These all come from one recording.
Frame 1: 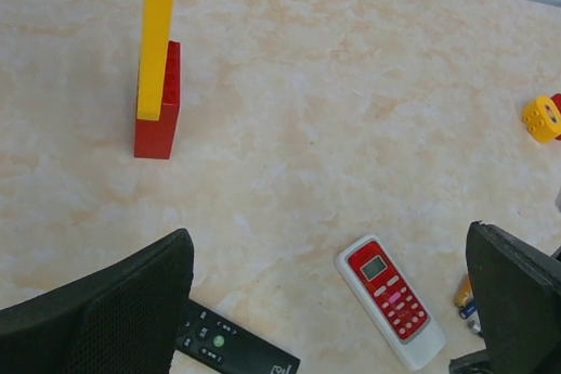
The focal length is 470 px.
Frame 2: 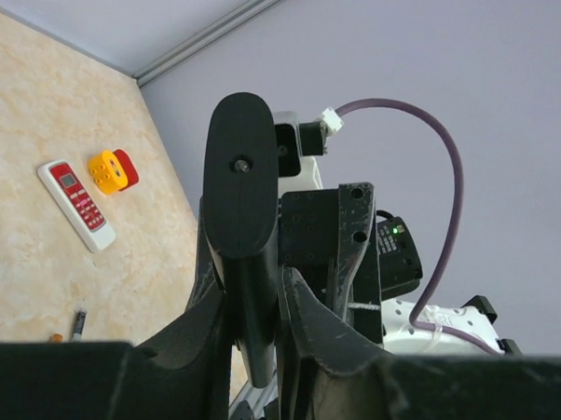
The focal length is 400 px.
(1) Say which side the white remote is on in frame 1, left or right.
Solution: Right
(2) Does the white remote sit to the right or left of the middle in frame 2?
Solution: Left
